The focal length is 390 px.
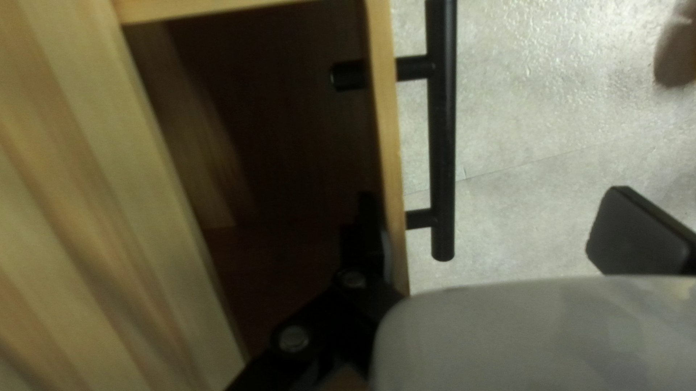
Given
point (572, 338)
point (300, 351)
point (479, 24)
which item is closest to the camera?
point (572, 338)

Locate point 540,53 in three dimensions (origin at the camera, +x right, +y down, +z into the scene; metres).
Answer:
(0.119, -0.089, 0.239)

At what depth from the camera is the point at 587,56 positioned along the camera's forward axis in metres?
0.240

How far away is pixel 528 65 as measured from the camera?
24.3 cm

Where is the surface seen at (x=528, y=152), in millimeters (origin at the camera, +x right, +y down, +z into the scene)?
(127, -32, 272)

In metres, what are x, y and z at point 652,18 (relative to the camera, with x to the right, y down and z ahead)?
(0.181, -0.106, 0.229)

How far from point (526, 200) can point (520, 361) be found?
0.248 m

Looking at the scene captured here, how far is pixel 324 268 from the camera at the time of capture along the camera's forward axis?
22.4cm

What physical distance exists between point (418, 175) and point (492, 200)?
0.197 feet

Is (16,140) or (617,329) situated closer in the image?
(617,329)

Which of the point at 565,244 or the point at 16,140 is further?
the point at 565,244

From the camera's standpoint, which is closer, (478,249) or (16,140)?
(16,140)

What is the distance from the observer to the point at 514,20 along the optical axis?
23.0 centimetres

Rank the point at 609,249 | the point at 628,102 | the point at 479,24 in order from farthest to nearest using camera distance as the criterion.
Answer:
the point at 628,102
the point at 479,24
the point at 609,249

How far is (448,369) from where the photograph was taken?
0.222ft

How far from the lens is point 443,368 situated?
0.224 ft

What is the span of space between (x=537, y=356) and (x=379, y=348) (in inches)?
1.09

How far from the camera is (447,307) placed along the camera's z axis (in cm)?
7.8

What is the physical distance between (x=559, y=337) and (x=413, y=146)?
0.209m

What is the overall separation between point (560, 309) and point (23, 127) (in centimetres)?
12.9

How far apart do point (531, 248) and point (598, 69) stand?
0.139 m

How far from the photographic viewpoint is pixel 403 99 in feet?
0.834

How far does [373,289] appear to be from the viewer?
10.2 cm
